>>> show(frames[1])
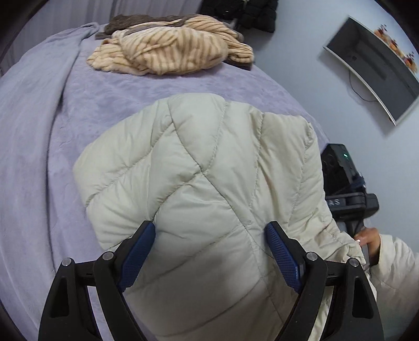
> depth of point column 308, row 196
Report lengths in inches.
5.0 in
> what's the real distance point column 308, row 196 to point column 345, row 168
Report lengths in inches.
4.0 in
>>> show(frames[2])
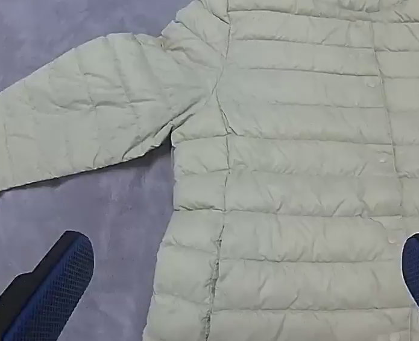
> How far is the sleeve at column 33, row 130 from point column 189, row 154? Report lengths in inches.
7.8 in
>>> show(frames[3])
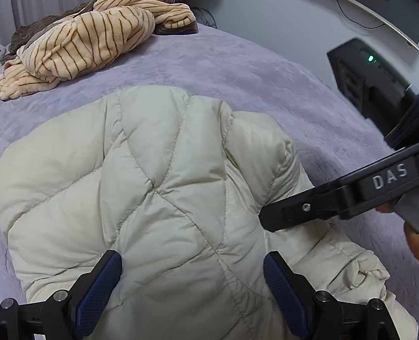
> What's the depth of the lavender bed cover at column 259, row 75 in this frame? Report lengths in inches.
13.6 in
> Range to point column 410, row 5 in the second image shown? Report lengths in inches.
15.3 in
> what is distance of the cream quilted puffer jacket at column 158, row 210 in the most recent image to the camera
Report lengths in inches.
4.6 in
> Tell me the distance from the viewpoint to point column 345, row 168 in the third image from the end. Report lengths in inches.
6.2 in
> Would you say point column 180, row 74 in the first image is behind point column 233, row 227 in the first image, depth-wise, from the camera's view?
Yes
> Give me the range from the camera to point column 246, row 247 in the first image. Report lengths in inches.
4.3 in
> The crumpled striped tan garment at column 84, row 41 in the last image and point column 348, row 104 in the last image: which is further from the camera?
Point column 348, row 104 in the last image
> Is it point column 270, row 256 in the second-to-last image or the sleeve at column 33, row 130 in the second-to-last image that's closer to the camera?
Point column 270, row 256 in the second-to-last image
